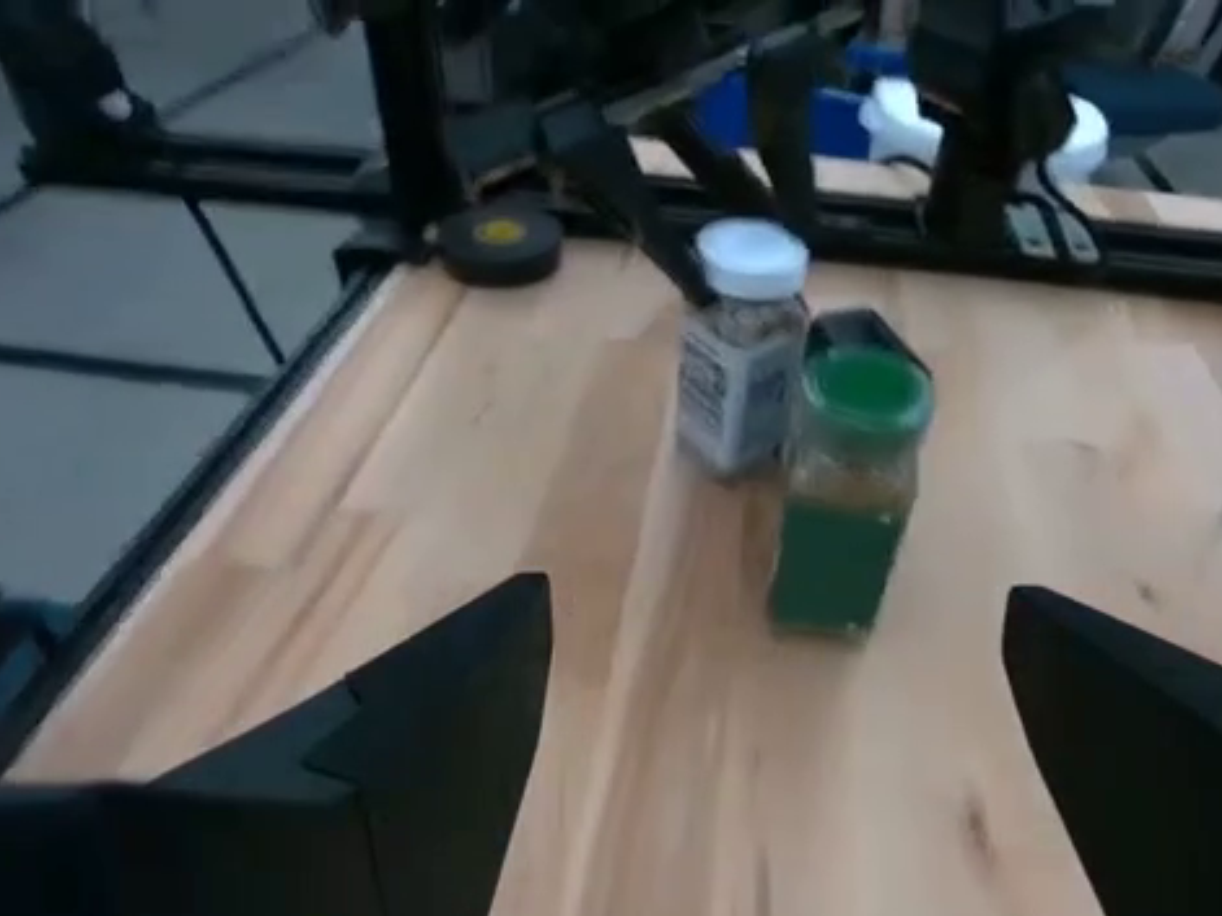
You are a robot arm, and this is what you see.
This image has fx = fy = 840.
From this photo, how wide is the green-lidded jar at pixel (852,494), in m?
0.044 metres.
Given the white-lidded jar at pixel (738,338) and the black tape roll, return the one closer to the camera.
The white-lidded jar.
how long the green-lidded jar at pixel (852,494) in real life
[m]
0.128 metres.
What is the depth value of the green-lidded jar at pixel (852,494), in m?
0.272 metres.
